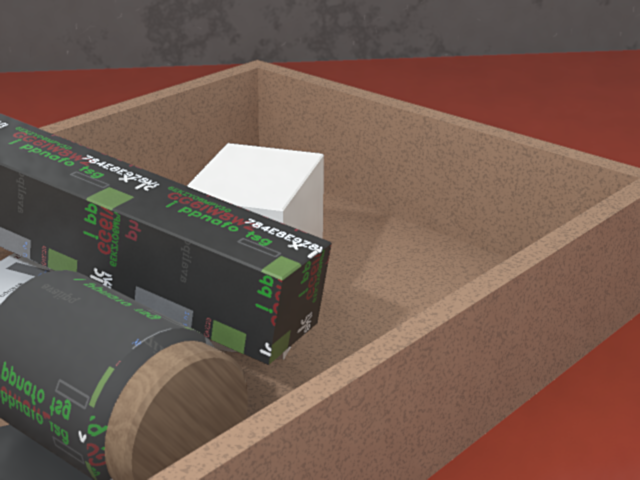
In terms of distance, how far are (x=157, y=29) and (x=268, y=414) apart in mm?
649

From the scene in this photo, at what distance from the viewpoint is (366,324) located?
597mm

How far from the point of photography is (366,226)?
0.705 m

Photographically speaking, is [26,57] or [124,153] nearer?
[124,153]

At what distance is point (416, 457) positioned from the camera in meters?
0.473

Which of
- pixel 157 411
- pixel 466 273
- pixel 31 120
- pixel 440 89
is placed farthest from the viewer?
pixel 440 89

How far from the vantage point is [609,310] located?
585mm

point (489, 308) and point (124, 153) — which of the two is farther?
point (124, 153)

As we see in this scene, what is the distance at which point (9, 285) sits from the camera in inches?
21.36

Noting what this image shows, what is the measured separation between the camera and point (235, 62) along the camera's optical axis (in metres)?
1.011

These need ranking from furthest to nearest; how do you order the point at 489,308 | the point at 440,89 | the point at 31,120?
the point at 440,89
the point at 31,120
the point at 489,308

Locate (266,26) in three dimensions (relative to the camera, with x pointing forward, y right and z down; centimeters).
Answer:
(100.1, -4.7, -18.7)

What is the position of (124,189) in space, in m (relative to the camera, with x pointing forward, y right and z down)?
(0.512, -0.088, -0.023)

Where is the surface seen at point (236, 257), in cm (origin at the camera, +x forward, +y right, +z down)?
(47.2, -3.5, 0.7)

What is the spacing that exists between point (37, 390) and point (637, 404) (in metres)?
0.277

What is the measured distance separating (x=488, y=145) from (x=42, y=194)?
0.866 ft

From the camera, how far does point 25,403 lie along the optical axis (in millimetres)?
452

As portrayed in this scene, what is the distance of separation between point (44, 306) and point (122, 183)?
0.078 m

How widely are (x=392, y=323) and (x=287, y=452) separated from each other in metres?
0.207

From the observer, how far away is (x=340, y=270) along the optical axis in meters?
0.652

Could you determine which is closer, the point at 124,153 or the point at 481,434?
the point at 481,434

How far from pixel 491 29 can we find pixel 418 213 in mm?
385

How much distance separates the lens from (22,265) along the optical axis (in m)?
0.561
